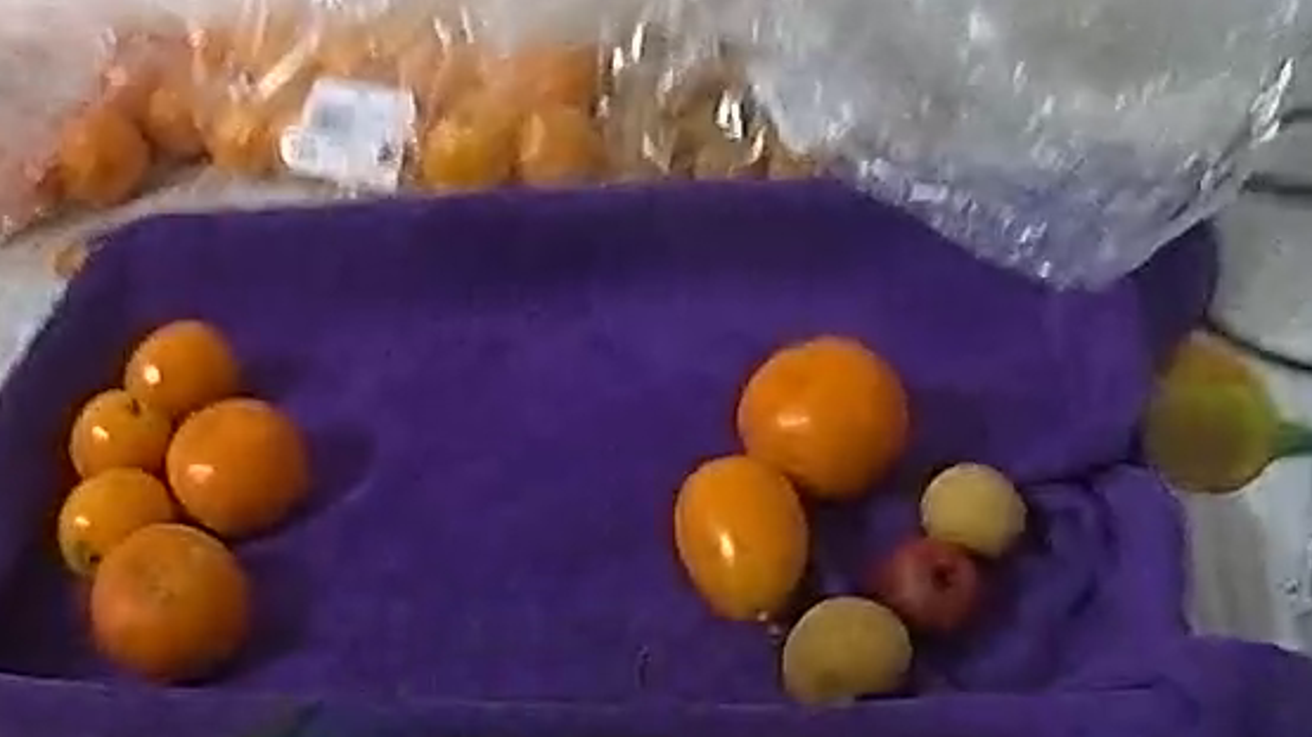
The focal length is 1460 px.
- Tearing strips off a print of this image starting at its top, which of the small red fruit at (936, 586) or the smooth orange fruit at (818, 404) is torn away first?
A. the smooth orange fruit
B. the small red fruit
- A
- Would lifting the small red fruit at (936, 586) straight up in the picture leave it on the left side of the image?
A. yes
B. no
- B
